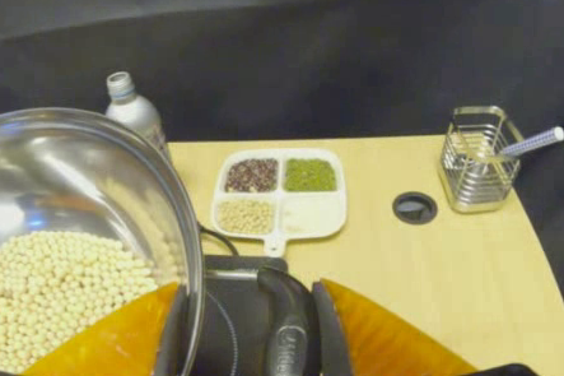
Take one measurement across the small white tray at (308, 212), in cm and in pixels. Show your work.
True size ≈ 16.2 cm
Edge pixels: (211, 202), (345, 202)
Size in the image = 345 - 211 = 134 px
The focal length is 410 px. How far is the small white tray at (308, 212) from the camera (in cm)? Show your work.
Distance = focal length × true size / size in the image = 410 × 16.2 / 134 = 49.6 cm
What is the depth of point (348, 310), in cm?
11.4
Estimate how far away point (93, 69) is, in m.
0.71
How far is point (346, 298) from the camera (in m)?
0.12
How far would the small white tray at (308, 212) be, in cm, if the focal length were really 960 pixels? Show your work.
Distance = focal length × true size / size in the image = 960 × 16.2 / 134 = 116.1 cm
